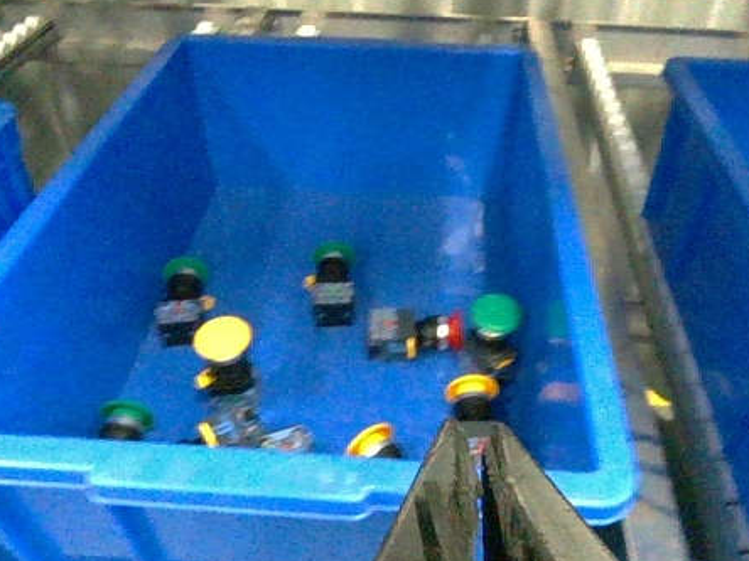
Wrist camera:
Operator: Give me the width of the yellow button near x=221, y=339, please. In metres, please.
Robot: 0.046 metres
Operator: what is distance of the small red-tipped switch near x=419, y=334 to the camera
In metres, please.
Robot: 0.567 metres
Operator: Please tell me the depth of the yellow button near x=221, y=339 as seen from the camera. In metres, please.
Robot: 0.516 metres
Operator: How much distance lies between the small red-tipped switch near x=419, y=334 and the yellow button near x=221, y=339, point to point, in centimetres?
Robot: 16.0 centimetres
